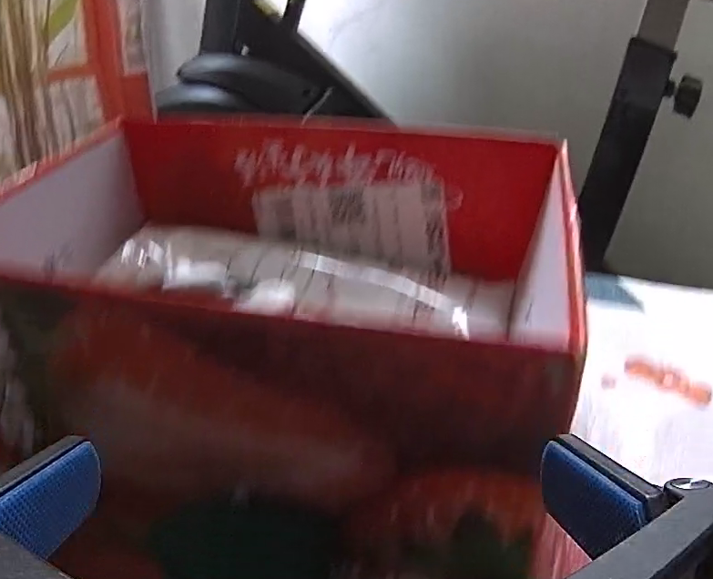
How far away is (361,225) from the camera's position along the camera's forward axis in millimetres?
440

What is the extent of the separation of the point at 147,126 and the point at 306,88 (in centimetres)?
49.6

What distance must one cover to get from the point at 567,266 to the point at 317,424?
0.370 feet

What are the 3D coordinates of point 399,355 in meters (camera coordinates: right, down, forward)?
(0.014, 0.021, 0.215)

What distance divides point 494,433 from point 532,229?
0.218 m

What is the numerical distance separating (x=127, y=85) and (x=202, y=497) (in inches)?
27.03

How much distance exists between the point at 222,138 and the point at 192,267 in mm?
97

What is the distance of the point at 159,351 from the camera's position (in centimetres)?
24.3

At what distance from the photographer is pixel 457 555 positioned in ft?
0.844

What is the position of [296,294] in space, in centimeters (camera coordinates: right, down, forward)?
(-3.4, 0.3, 38.6)

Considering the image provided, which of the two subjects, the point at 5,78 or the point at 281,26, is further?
the point at 281,26

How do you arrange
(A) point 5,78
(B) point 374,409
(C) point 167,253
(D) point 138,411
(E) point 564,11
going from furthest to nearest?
(E) point 564,11, (A) point 5,78, (C) point 167,253, (D) point 138,411, (B) point 374,409

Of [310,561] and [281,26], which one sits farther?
[281,26]

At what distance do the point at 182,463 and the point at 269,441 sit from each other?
4.8 cm

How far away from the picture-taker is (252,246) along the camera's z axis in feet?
1.363

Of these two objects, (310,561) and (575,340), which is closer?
(575,340)

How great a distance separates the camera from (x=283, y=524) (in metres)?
0.252

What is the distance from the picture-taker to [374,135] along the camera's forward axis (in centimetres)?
41.3

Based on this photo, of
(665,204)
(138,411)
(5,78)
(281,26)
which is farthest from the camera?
(665,204)

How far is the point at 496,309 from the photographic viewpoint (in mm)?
388

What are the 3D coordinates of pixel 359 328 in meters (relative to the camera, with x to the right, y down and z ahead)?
(0.001, 0.012, 0.214)

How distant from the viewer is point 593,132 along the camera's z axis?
1.058 meters

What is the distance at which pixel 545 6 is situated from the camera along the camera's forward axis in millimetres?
996
